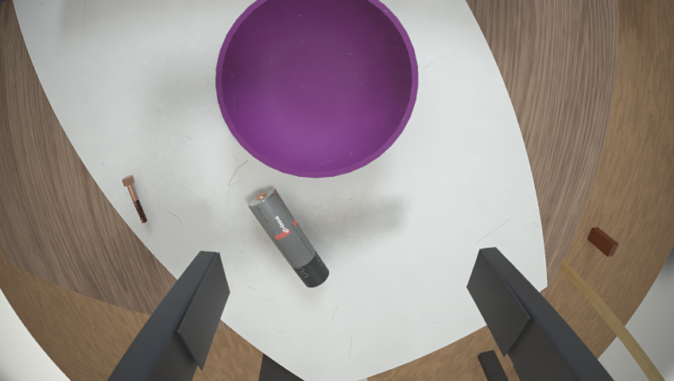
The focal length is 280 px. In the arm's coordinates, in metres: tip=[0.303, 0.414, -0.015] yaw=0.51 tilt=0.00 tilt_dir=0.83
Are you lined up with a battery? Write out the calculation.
Battery: pixel (288, 237)
Going straight down, the gripper lands at: (344, 205)
Offset right in the picture ≈ -0.032 m
Offset up in the picture ≈ -0.012 m
Picture right, in the arm's axes = (cos(yaw), sin(yaw)) = (cos(0.51), sin(0.51)) = (0.873, 0.488)
Picture up, in the arm's axes = (-sin(yaw), cos(yaw)) = (-0.488, 0.873)
Move = offset right × picture right + offset up × picture up = -0.032 × (0.873, 0.488) + (-0.012) × (-0.488, 0.873) = (-0.022, -0.026) m
New position = tip + move = (0.303, 0.414) + (-0.022, -0.026) = (0.281, 0.388) m
Distance to move = √((-0.022)² + (-0.026)²) = 0.034 m
Lined up (within 0.02 m)? 0.034 ≥ 0.02, so no
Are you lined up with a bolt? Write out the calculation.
Bolt: pixel (134, 196)
Going straight down, the gripper lands at: (344, 205)
Offset right in the picture ≈ -0.140 m
Offset up in the picture ≈ 0.007 m
Picture right, in the arm's axes = (cos(yaw), sin(yaw)) = (cos(0.51), sin(0.51)) = (0.873, 0.488)
Picture up, in the arm's axes = (-sin(yaw), cos(yaw)) = (-0.488, 0.873)
Move = offset right × picture right + offset up × picture up = -0.140 × (0.873, 0.488) + 0.007 × (-0.488, 0.873) = (-0.126, -0.062) m
New position = tip + move = (0.303, 0.414) + (-0.126, -0.062) = (0.177, 0.352) m
Distance to move = √((-0.126)² + (-0.062)²) = 0.140 m
Lined up (within 0.02 m)? 0.140 ≥ 0.02, so no
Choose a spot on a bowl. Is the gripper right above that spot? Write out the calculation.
Bowl: pixel (316, 83)
Going straight down, the gripper lands at: (344, 205)
Offset right in the picture ≈ -0.016 m
Offset up in the picture ≈ 0.070 m
Picture right, in the arm's axes = (cos(yaw), sin(yaw)) = (cos(0.51), sin(0.51)) = (0.873, 0.488)
Picture up, in the arm's axes = (-sin(yaw), cos(yaw)) = (-0.488, 0.873)
Move = offset right × picture right + offset up × picture up = -0.016 × (0.873, 0.488) + 0.070 × (-0.488, 0.873) = (-0.048, 0.053) m
New position = tip + move = (0.303, 0.414) + (-0.048, 0.053) = (0.255, 0.467) m
Distance to move = √((-0.048)² + 0.053²) = 0.072 m
Lined up (within 0.02 m)? 0.072 ≥ 0.02, so no
